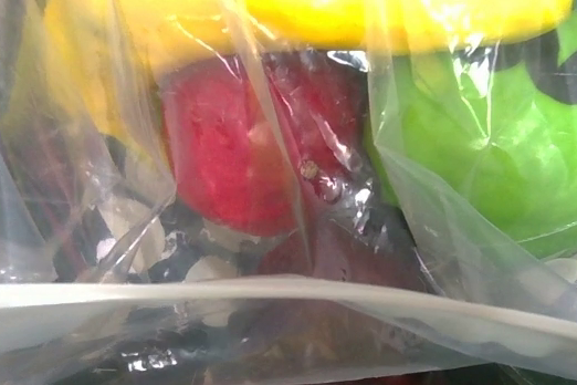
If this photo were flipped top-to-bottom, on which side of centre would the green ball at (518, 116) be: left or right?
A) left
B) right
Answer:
B) right
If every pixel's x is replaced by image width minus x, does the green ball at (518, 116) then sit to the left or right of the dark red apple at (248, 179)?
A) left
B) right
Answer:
A) left
